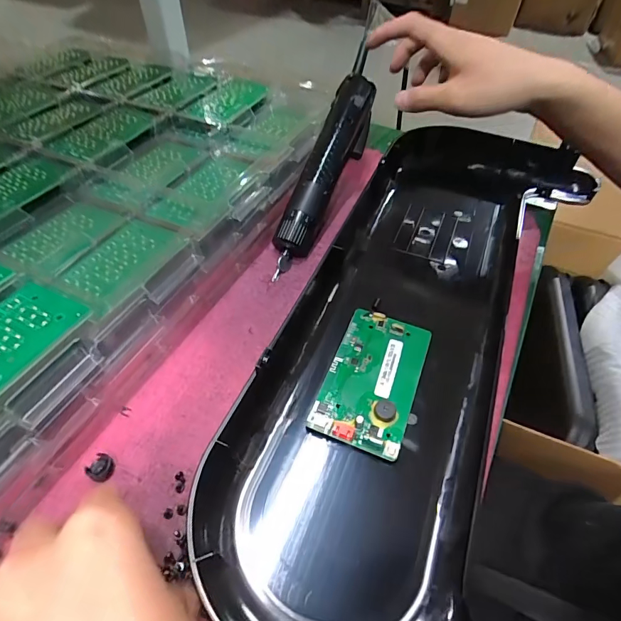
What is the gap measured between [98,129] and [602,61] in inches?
96.05

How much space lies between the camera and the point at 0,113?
44.0 centimetres

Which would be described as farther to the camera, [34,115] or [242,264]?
[34,115]

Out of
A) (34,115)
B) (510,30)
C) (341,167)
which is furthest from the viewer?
(510,30)

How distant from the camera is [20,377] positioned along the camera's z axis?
9.00 inches

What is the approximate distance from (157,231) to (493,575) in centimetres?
43.1

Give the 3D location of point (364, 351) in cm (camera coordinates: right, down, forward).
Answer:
(3.9, 3.0, 29.9)

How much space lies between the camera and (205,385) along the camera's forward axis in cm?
28.8

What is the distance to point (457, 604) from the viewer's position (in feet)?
0.684

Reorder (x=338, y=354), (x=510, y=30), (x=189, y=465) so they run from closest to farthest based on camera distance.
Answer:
(x=189, y=465), (x=338, y=354), (x=510, y=30)

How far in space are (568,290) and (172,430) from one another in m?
0.813

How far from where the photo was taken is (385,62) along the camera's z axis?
1.322ft

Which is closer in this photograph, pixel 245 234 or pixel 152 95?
pixel 245 234

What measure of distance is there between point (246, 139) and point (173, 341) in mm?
228

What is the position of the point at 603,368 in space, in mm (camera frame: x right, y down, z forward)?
(465, 91, 654)

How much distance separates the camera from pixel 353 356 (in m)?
0.297

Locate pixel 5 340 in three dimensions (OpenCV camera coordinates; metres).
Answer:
(-0.182, 0.018, 0.243)

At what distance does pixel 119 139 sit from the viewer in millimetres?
402

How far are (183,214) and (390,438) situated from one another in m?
0.242

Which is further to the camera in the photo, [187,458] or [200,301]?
[200,301]

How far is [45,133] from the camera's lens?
16.02 inches

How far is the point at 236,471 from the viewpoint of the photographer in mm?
246

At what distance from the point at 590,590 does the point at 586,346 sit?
1.473ft
